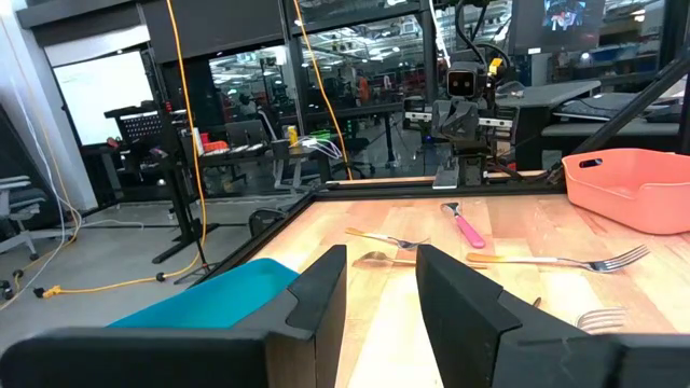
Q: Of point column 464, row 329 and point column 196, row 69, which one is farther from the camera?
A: Point column 196, row 69 lies farther out.
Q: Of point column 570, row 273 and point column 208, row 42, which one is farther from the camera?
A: Point column 208, row 42 lies farther out.
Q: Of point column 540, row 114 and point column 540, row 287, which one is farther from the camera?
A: Point column 540, row 114 lies farther out.
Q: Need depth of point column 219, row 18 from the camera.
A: 341.8cm.
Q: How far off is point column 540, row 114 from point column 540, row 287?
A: It's about 73.6cm.
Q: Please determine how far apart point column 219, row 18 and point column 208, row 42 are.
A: About 25.4cm, straight-line.
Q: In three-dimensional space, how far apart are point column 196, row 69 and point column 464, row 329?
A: It's about 409.1cm.
